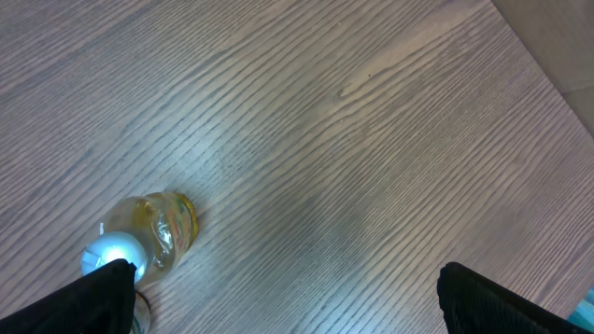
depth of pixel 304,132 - 34.5 cm
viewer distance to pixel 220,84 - 33.0 cm
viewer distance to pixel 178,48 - 32.3 cm
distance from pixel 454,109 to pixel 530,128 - 11.9 cm
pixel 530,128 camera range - 40.6 cm
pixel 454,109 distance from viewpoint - 38.4 cm
